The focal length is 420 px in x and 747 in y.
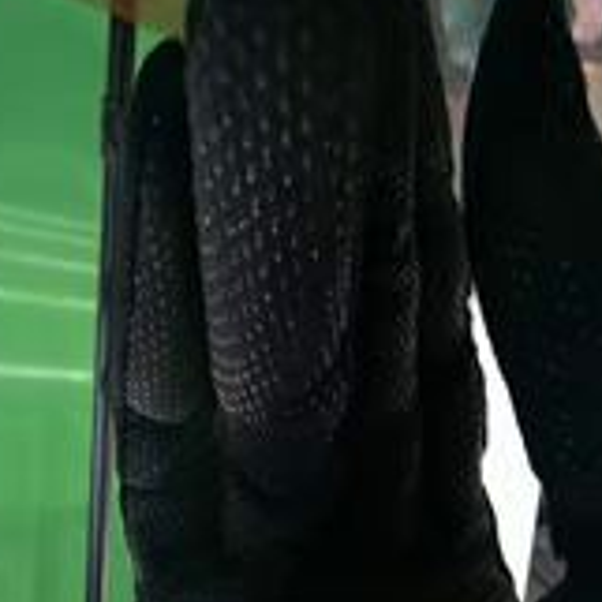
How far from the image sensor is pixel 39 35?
103.1 cm

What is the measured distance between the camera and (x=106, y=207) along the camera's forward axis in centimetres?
38.4

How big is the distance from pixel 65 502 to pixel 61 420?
0.136 m

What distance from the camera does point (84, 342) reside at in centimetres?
114.4

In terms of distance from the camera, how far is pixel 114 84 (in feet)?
1.222

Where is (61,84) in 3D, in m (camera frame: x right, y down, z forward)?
(-0.596, -0.304, 1.061)

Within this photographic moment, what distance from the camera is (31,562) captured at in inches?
45.49

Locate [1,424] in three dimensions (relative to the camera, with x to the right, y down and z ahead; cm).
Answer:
(-77.6, 18.0, 109.4)

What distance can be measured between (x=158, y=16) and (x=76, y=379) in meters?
0.971

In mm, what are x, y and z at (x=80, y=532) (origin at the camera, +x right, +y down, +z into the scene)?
(-626, 370, 1191)

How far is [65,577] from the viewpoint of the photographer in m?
1.190

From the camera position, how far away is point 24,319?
3.569 ft

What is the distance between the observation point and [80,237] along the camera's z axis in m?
1.116

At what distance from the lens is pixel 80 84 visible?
3.536 feet
